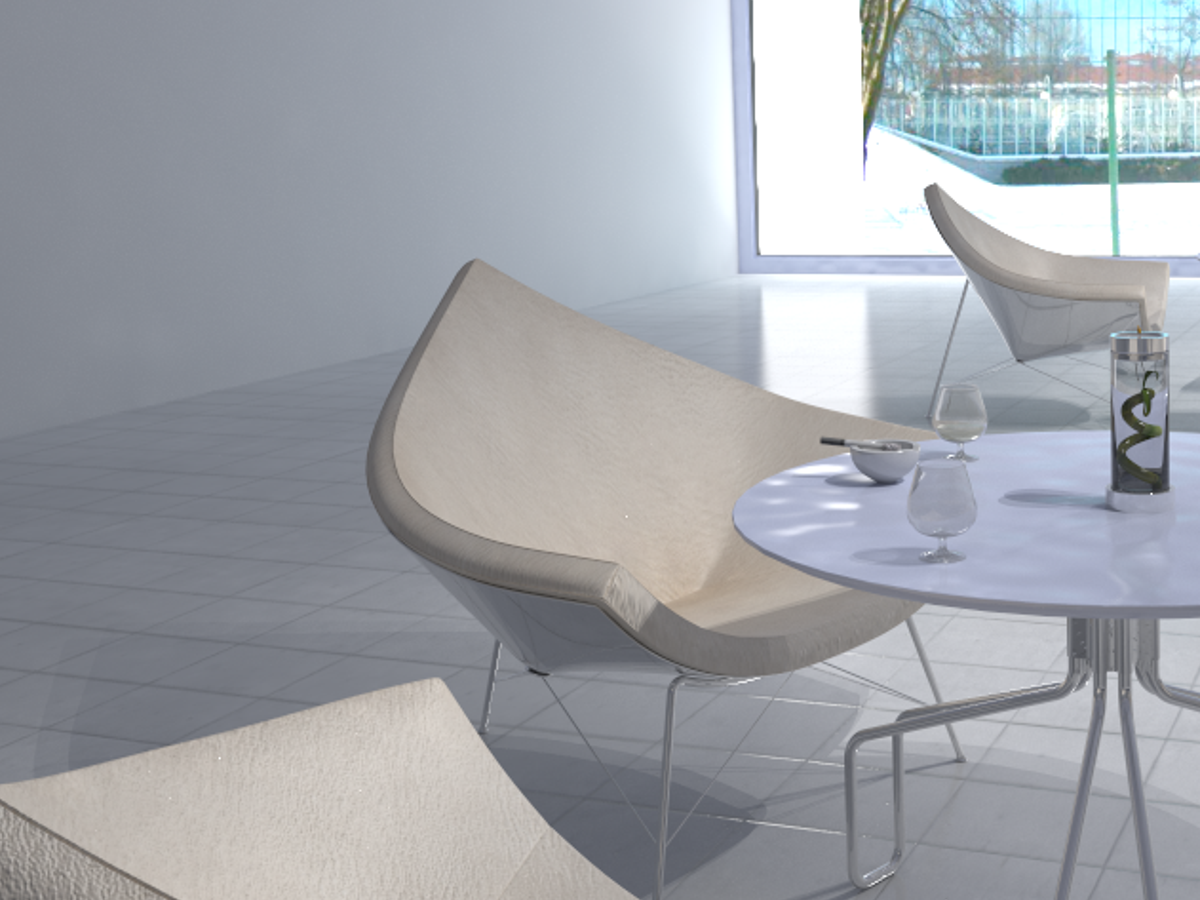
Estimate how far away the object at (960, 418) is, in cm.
208.4
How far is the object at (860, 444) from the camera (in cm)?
197.8
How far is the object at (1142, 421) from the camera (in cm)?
180.5
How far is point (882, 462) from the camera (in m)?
1.944
